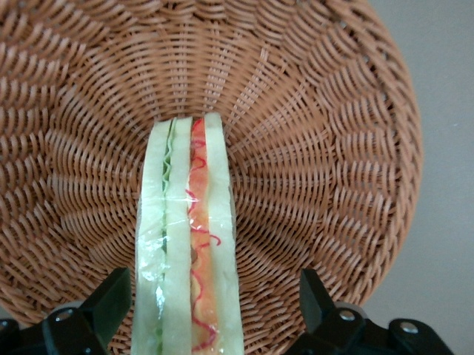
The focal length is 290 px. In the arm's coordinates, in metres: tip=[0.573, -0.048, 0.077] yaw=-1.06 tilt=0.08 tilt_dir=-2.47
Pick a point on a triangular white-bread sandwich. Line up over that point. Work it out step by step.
Triangular white-bread sandwich: pixel (187, 244)
Going straight down, the gripper lands at: (217, 273)
Offset right in the picture ≈ -0.013 m
Offset up in the picture ≈ 0.027 m
Picture right, in the arm's axes = (cos(yaw), sin(yaw)) = (cos(-1.06), sin(-1.06)) = (0.489, -0.872)
Picture up, in the arm's axes = (-sin(yaw), cos(yaw)) = (0.872, 0.489)
Move = offset right × picture right + offset up × picture up = -0.013 × (0.489, -0.872) + 0.027 × (0.872, 0.489) = (0.017, 0.025) m
New position = tip + move = (0.573, -0.048) + (0.017, 0.025) = (0.590, -0.023) m
Distance to move = √(0.017² + 0.025²) = 0.030 m
Lined up before moving (within 0.02 m)? 0.030 ≥ 0.02, so no
